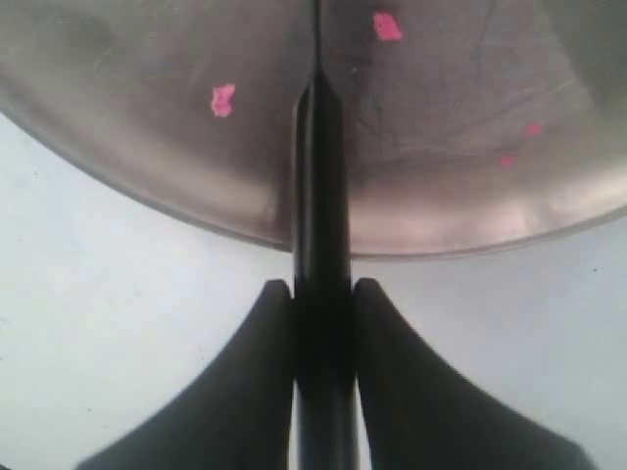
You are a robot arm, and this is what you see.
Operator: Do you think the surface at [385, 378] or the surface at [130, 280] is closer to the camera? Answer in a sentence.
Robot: The surface at [385, 378] is closest.
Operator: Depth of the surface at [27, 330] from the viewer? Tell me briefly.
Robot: Maybe 19.2 centimeters.
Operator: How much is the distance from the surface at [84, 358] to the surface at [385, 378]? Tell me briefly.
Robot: Around 16.1 centimeters.
